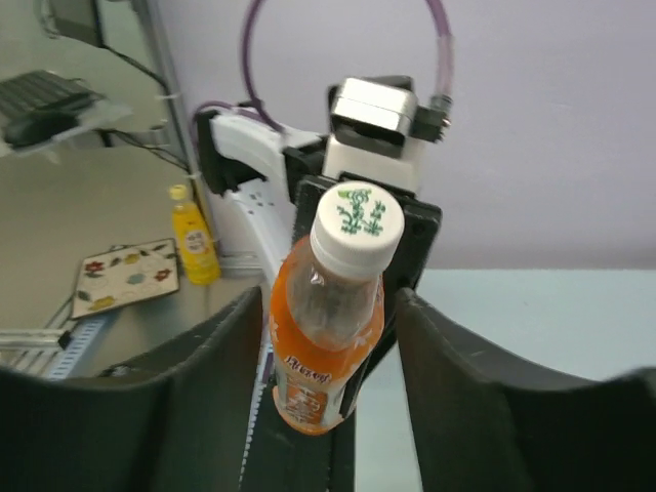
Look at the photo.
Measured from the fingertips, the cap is 1.3 in away.
